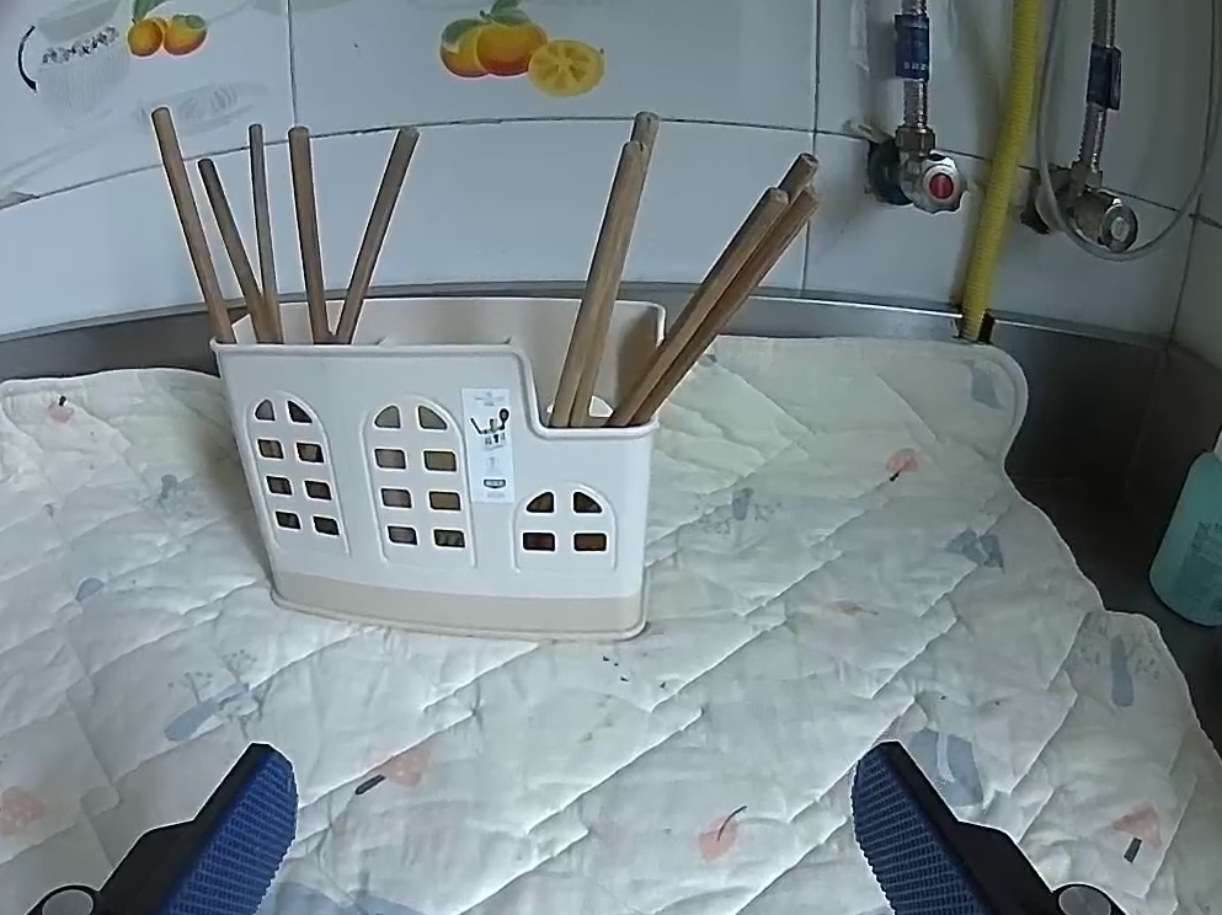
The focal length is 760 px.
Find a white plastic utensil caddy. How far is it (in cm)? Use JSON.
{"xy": [417, 495], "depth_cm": 32.0}
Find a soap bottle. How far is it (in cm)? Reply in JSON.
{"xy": [1183, 561], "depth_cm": 35.2}
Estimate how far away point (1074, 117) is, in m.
0.361
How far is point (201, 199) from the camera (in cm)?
43.9
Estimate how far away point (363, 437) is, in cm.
30.8
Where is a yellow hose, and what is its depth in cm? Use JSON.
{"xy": [1004, 178], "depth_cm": 38.9}
